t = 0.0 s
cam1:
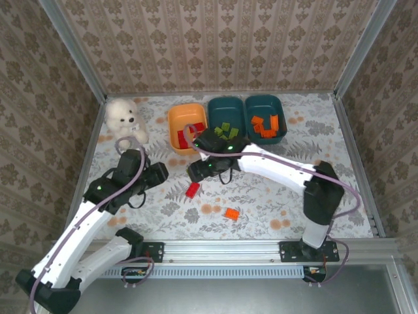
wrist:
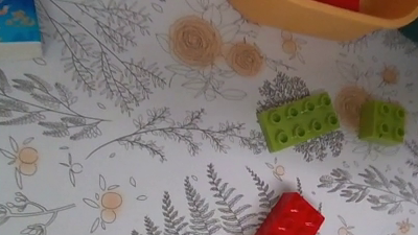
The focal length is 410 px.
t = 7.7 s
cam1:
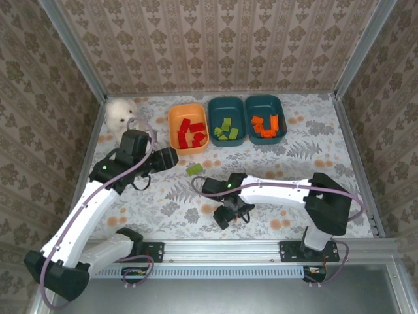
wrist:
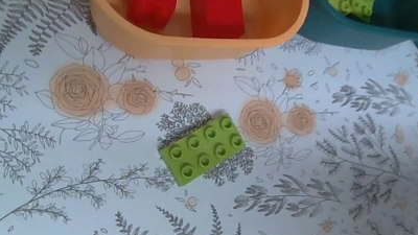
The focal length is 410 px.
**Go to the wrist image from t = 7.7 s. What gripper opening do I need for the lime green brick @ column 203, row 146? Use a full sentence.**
To grasp the lime green brick @ column 203, row 146, the gripper must open about 0.032 metres.

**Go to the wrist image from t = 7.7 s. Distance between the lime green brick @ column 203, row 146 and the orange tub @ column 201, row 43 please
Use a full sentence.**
The distance of the lime green brick @ column 203, row 146 from the orange tub @ column 201, row 43 is about 0.084 metres.

